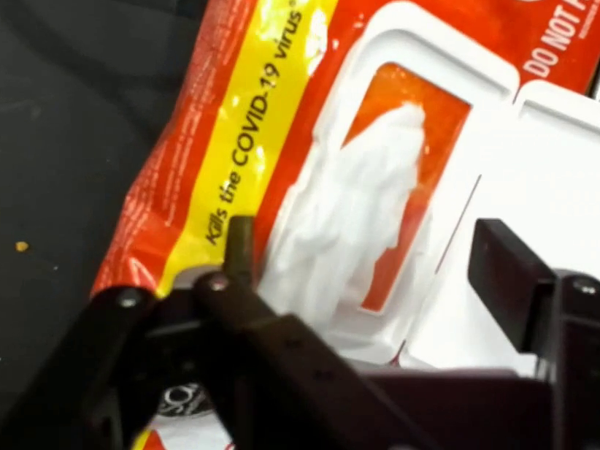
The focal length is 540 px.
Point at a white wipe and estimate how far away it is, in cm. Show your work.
Pixel: (339, 220)
Endpoints: (289, 189), (399, 228)
Size in pixels = √((399 − 289)² + (228 − 189)²) = 117 px
Physical size ≈ 3.8 cm
Depth = focal length × physical size ÷ size in pixels = 540 × 3.8 ÷ 117 = 17.5 cm
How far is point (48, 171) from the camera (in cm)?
20.4
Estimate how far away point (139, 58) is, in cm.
20.2
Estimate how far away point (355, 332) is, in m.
0.173
